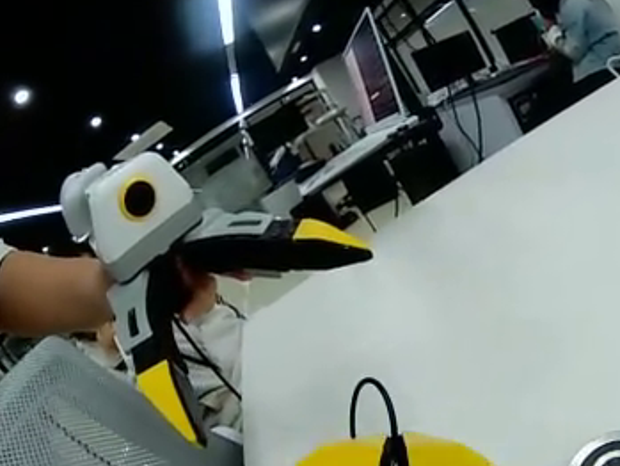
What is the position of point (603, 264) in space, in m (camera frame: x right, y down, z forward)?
(0.203, 0.019, 0.205)

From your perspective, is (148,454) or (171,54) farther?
(171,54)

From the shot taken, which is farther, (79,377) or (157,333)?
(79,377)

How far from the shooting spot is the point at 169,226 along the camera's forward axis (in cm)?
24.0

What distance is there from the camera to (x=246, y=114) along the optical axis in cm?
495.3

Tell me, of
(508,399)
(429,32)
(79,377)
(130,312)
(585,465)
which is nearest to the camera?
(585,465)

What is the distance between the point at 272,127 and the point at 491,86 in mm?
2139

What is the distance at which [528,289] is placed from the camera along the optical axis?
0.24m

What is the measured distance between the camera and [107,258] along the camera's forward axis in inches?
8.44

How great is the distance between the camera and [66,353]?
0.25 metres

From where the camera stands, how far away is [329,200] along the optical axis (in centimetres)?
369.5

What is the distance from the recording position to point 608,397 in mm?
124

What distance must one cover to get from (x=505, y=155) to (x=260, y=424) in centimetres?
54.9

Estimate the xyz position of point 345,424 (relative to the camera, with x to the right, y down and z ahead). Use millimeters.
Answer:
(20, 131, 234)

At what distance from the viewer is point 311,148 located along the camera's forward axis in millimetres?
4070

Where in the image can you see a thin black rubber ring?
(372,406)

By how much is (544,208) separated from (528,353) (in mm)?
201

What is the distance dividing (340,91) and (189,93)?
202.4 cm
